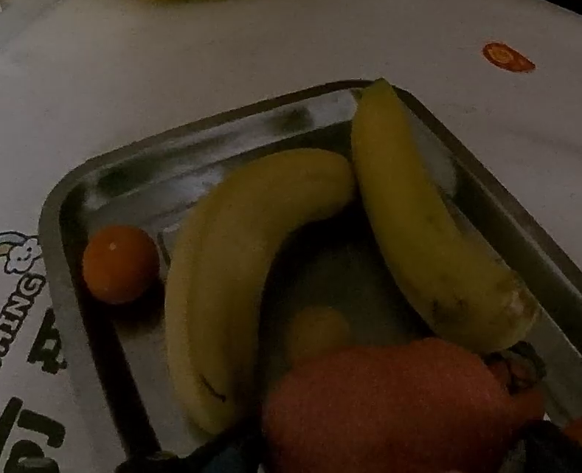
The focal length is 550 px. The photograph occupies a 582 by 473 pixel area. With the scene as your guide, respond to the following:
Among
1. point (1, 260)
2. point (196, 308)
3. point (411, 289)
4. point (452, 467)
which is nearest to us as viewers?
point (452, 467)

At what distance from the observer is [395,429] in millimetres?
130

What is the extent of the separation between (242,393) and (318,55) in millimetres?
243

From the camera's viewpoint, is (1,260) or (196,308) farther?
(1,260)

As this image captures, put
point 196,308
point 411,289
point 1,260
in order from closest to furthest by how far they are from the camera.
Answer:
point 196,308, point 411,289, point 1,260

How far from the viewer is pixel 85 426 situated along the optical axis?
18.1 cm

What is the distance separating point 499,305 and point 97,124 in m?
0.249

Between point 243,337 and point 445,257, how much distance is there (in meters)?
0.078

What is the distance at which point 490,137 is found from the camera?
29.8cm

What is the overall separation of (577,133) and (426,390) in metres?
0.246

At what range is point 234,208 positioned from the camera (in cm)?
20.1

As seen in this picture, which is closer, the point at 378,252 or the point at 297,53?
the point at 378,252

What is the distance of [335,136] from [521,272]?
124mm

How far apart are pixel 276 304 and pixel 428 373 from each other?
0.334 feet

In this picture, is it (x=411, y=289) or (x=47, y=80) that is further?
(x=47, y=80)

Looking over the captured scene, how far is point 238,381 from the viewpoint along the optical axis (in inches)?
7.15

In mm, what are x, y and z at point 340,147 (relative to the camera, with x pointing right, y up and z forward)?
(25, 47, 292)

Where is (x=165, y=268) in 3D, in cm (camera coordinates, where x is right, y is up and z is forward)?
(-5.6, -1.3, 24.3)

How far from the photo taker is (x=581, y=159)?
284mm

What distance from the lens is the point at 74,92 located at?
0.335 metres

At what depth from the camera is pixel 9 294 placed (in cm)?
23.8

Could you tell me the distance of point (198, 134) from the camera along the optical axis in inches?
11.09

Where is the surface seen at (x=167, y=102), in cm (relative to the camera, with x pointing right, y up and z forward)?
(-7.6, 8.1, 32.2)
